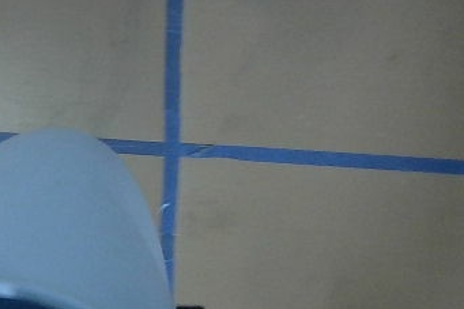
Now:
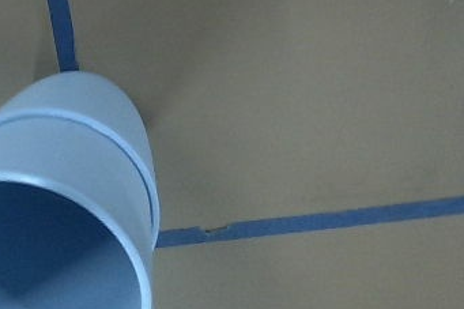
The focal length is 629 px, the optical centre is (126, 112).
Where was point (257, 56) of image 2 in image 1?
out of view
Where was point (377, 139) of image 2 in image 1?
[17, 79]
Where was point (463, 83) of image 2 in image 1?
[82, 46]
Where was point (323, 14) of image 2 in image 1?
out of view
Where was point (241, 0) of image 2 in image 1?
out of view
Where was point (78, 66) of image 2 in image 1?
out of view
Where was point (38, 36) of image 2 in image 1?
out of view
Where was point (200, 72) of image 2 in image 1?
out of view
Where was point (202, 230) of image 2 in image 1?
out of view
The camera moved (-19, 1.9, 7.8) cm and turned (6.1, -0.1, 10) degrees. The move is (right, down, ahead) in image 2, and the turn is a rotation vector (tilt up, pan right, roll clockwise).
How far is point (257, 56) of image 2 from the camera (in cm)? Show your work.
Same point in image 1: out of view, so can't triangulate
Depth by eye ≈ 30.2 cm
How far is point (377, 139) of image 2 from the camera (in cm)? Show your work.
Same point in image 1: (17, 79)
Lens distortion: small
Without the rotation = (17, 79) rotated by (-6.1, 0.1, -10) degrees = (20, 165)
Shift in x = 20 − 377 = -357 px
Pixels from centre = 20 − 126 = -106 px
Depth = (focal length × move right − pixels from centre × move ahead) ÷ shift = (629 × (-19) − (-106) × 7.8) ÷ (-357) = (-11951 − (-826.8)) ÷ (-357) = -11124.2 ÷ (-357) = 31.2 cm
